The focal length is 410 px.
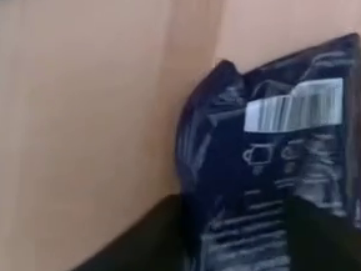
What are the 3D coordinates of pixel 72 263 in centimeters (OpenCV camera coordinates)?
(-2.7, 3.2, 10.3)

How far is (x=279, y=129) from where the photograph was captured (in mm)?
96

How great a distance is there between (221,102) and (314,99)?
2.3 cm

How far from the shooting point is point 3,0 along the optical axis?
95mm

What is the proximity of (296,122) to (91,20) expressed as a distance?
55 mm

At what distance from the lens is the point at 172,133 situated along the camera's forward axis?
0.10m

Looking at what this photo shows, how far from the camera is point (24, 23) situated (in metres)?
0.10

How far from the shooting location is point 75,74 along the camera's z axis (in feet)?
0.33

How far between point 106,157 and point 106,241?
22 millimetres

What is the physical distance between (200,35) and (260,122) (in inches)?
1.10

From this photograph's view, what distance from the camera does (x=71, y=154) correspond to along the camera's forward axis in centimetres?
10.1

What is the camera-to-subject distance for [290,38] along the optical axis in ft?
0.36

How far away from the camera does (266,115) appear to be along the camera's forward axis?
3.73 inches

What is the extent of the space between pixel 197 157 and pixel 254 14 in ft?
0.14

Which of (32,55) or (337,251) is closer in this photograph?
(337,251)

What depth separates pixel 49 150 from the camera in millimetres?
100

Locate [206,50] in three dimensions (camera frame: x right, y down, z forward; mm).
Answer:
(7, -22, 105)

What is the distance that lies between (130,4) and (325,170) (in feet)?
0.21

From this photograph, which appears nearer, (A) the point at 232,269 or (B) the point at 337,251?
(B) the point at 337,251

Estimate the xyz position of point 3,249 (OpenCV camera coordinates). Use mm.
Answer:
(-43, 28, 100)
